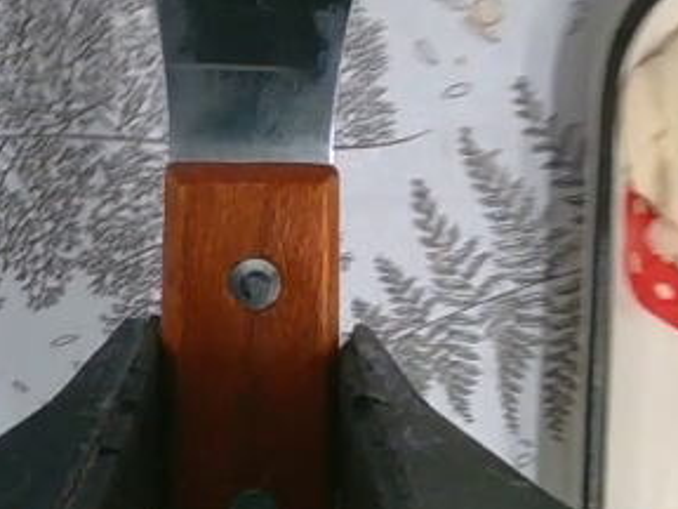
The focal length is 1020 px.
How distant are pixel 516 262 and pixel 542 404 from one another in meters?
0.037

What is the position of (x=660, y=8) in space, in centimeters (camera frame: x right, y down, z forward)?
(7.9, -6.1, 25.4)

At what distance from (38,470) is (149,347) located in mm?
40

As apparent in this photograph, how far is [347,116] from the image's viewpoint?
0.246 metres

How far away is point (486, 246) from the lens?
10.13 inches

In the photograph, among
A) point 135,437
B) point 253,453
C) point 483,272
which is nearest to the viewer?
point 135,437

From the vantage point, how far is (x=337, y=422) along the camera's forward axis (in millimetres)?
120

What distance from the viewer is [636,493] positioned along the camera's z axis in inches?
10.56

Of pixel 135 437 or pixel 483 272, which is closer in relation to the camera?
pixel 135 437

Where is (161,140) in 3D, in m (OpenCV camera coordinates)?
(-0.042, -0.027, 0.233)

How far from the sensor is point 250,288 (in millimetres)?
119

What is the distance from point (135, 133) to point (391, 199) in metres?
0.064

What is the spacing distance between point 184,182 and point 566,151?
164 millimetres

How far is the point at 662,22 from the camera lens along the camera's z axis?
0.840 ft

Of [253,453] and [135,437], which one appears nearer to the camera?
[135,437]

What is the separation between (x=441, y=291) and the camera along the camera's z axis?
25.5cm

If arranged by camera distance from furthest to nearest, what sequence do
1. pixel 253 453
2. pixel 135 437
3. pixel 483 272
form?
pixel 483 272 > pixel 253 453 > pixel 135 437

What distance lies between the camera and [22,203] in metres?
0.225

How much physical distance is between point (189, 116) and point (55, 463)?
0.149 ft

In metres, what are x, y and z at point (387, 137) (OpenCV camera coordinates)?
(0.011, -0.029, 0.249)

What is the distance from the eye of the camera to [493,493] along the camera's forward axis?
0.086 m
